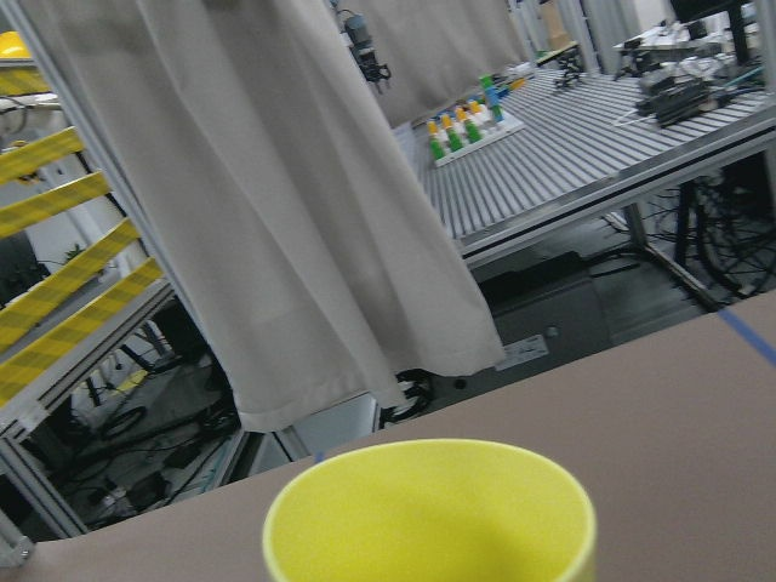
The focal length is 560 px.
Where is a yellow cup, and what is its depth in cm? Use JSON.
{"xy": [440, 509], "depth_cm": 16.4}
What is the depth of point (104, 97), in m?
1.016
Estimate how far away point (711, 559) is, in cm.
30.8
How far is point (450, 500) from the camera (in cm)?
16.4
